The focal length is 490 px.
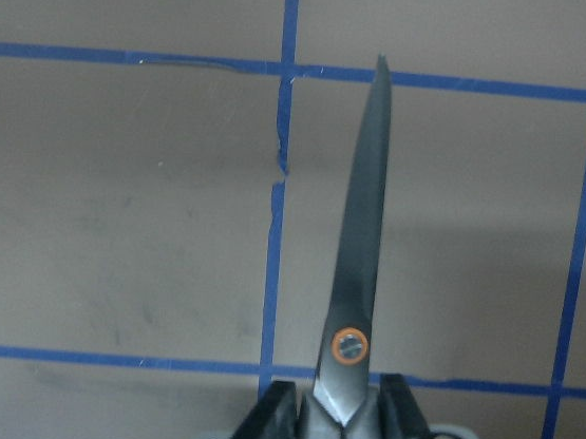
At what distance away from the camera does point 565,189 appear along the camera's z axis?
379 mm

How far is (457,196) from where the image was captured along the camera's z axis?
38.0cm

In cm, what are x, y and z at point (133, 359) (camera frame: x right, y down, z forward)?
(-12.9, 11.3, 39.6)

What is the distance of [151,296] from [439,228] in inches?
9.19

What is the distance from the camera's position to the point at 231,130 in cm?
37.3

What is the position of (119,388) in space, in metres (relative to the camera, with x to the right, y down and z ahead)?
(-0.142, 0.139, 0.399)

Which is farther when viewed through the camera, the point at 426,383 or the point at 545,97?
the point at 426,383

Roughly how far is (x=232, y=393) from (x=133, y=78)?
0.850 feet

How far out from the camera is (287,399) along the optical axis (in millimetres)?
144

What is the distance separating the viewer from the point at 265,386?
0.399m

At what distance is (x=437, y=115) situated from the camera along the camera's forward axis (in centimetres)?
37.2

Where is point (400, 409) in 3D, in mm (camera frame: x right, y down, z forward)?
(29, 51, 131)

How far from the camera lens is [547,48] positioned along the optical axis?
1.199 feet

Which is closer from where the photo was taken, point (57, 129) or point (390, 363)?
point (57, 129)

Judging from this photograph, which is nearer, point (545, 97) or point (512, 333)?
point (545, 97)

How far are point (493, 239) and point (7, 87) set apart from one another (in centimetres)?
38.8

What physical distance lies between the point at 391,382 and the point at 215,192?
10.12 inches

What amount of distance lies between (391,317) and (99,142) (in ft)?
0.867

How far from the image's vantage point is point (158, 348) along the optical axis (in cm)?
39.5

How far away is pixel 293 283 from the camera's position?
388mm

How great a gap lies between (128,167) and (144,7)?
0.117m
